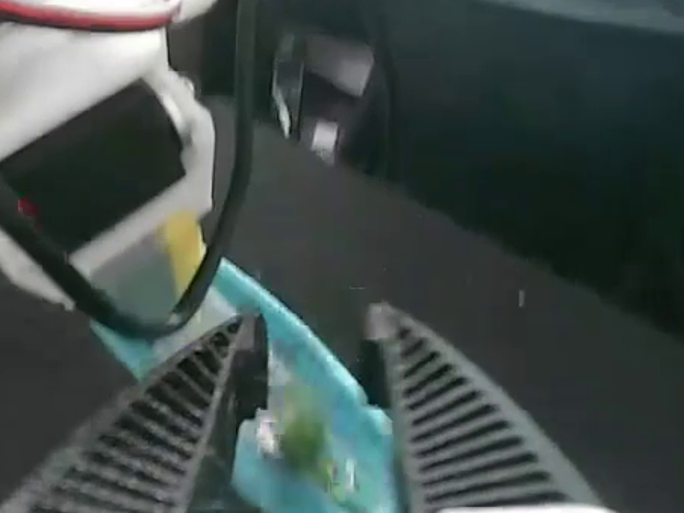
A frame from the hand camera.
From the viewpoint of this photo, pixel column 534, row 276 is 52.3 cm away.
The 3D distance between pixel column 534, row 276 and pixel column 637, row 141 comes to 28.0 cm.
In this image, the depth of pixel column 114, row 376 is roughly 38.2 cm.
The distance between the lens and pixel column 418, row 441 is 9.5 cm.
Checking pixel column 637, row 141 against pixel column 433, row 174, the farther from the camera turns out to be pixel column 433, row 174.
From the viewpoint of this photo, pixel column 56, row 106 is 14.2 cm away.
